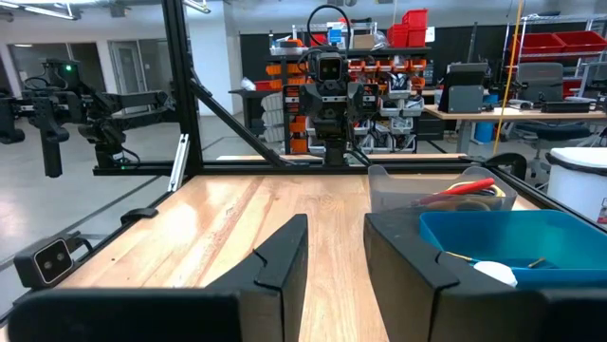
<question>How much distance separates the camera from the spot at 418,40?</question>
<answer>Maybe 2.12 m.</answer>
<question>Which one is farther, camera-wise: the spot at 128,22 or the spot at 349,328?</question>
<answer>The spot at 128,22, by depth.</answer>
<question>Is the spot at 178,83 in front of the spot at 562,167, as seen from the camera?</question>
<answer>Yes.</answer>
